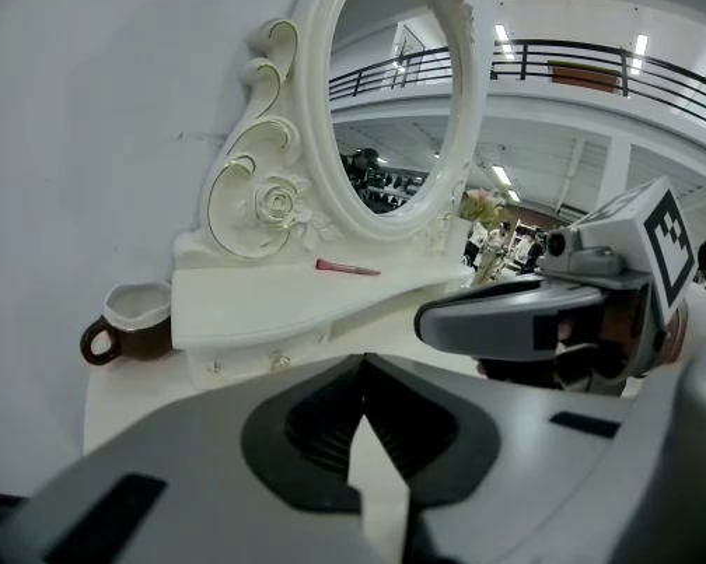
Need the closer of the knobs at (279, 360) and the spot at (468, 224) to the camera. The nearer one is the knobs at (279, 360).
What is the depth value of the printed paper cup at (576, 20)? I don't see a printed paper cup.
Need depth of the spot at (261, 206) from the camera. Maybe 24.0 cm.
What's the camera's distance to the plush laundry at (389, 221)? I don't see any plush laundry in this image.
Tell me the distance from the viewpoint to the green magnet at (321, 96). I can't find the green magnet in this picture.
